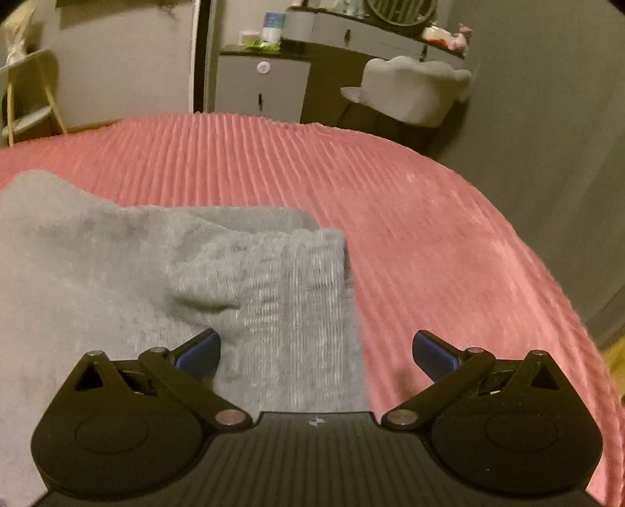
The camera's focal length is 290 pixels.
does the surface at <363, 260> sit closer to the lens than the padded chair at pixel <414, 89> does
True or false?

true

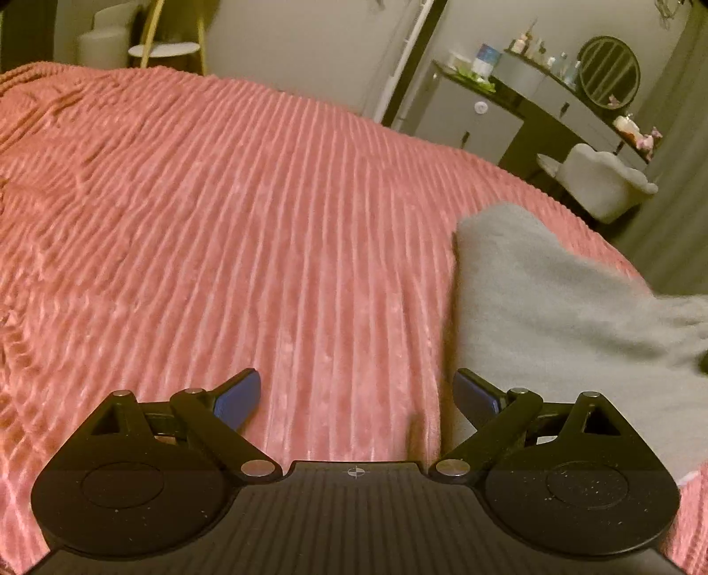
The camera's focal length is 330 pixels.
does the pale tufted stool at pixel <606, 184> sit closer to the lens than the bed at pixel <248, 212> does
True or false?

false

